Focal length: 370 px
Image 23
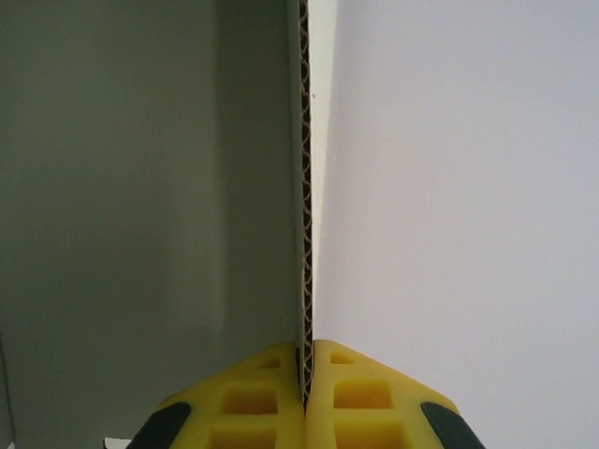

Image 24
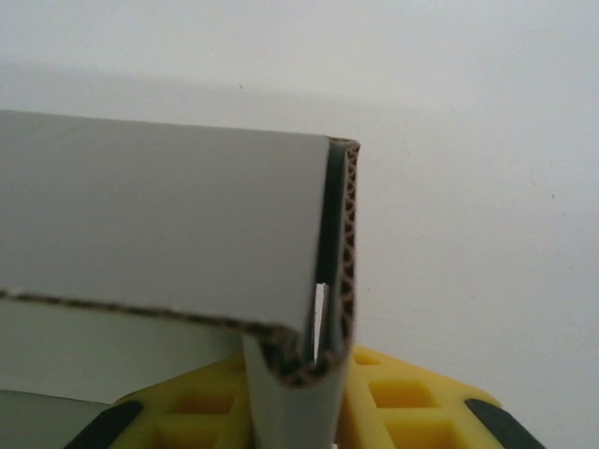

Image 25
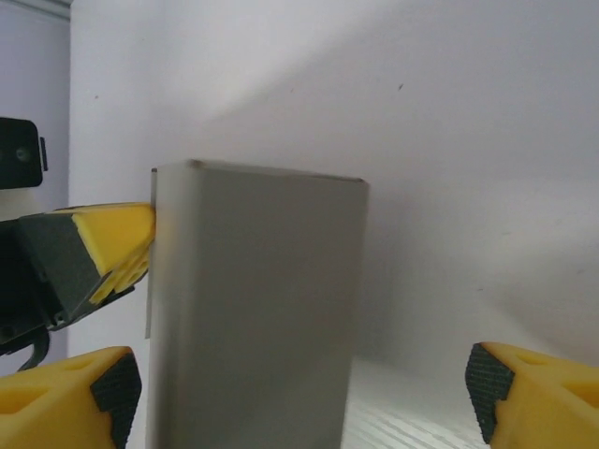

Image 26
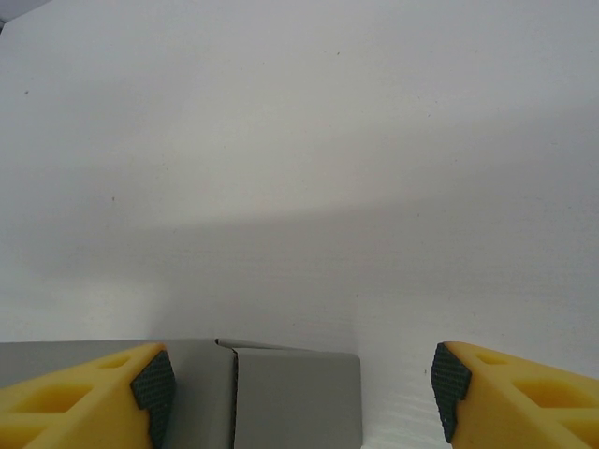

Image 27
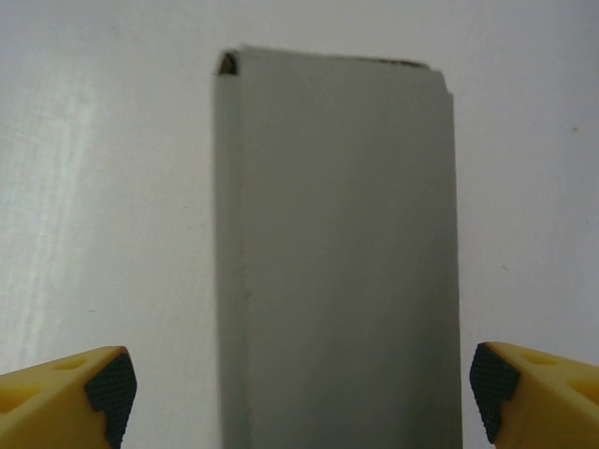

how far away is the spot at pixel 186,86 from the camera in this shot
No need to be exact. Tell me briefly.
16 centimeters from the camera.

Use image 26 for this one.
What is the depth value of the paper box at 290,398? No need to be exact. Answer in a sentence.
The camera is 11 centimeters from the paper box at 290,398.

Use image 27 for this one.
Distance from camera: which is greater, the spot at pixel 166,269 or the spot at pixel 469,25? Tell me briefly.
The spot at pixel 469,25, I'd say.

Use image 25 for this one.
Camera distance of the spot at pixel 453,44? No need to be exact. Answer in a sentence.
The depth is 11 centimeters.

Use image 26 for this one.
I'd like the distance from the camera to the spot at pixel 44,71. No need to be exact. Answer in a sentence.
That's 45 centimeters.

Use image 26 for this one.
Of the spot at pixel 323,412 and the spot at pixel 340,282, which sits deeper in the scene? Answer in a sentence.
The spot at pixel 340,282 is farther.

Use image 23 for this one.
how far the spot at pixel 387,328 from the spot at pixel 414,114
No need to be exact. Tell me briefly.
Around 25 centimeters, point to point.

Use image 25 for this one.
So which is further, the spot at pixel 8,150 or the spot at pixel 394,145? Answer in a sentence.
The spot at pixel 8,150 sits farther back.

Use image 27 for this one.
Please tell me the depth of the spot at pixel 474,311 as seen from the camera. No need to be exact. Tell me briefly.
Close to 18 centimeters.

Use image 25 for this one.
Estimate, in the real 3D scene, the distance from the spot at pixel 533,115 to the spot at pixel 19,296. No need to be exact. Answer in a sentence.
I'd say 22 centimeters.

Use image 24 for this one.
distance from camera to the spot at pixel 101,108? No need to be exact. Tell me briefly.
17 centimeters or so.

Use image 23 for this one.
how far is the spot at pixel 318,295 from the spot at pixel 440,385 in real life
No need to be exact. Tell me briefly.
17 centimeters

